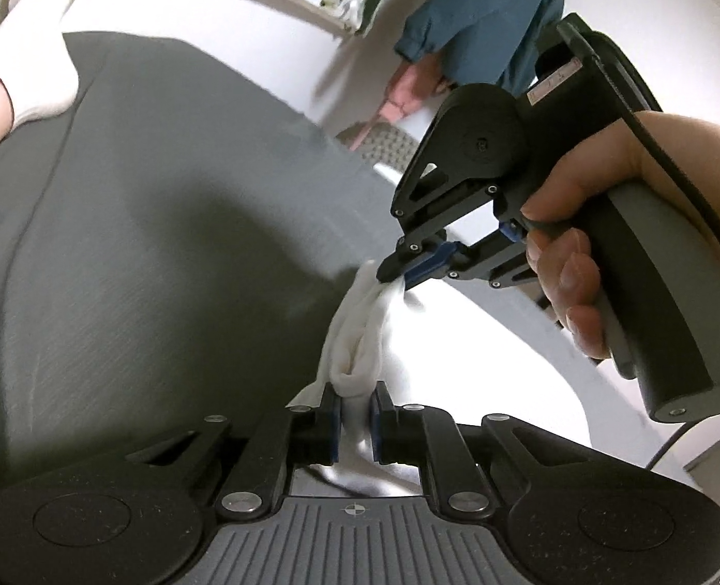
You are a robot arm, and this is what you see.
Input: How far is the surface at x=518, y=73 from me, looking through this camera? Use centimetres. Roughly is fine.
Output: 110cm
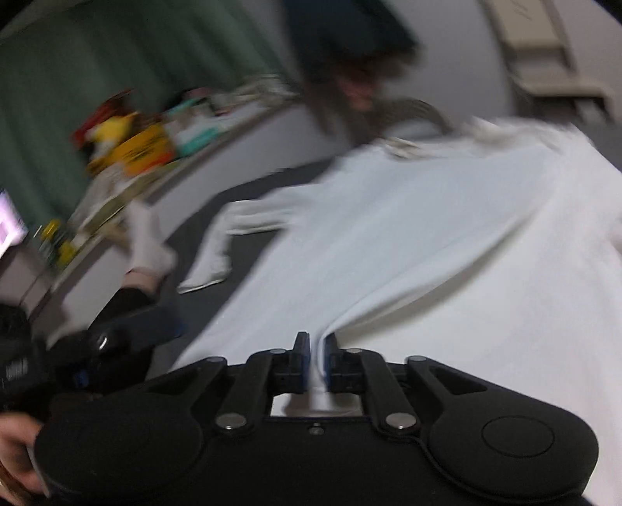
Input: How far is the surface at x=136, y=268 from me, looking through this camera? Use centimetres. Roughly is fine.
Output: 51cm
